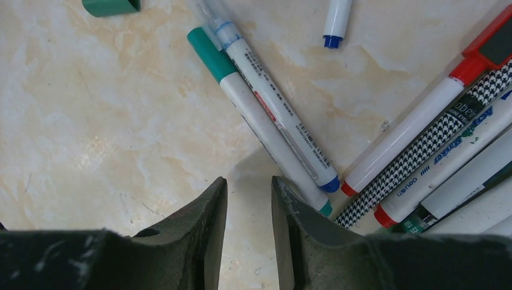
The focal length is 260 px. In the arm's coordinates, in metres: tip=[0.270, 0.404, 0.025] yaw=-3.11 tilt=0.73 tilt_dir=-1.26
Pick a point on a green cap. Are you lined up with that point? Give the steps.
Green cap: at (215, 60)
Spot straight below the gripper: (252, 178)
Offset right in the picture ~ -0.016 m
Offset up in the picture ~ 0.067 m
Picture right, in the arm's axes = (cos(yaw), sin(yaw)) = (cos(-3.11), sin(-3.11)) = (-1.000, -0.032)
Picture up, in the arm's axes = (-sin(yaw), cos(yaw)) = (0.032, -1.000)
Move = offset right * picture right + offset up * picture up = -0.016 * (-1.000, -0.032) + 0.067 * (0.032, -1.000) = (0.018, -0.066) m
Goal = tip + move = (0.270, 0.404) + (0.018, -0.066) = (0.288, 0.338) m
Distance to move = sqrt(0.018**2 + (-0.066)**2) = 0.068 m
Lined up (within 0.02 m)? 0.068 >= 0.02, so no
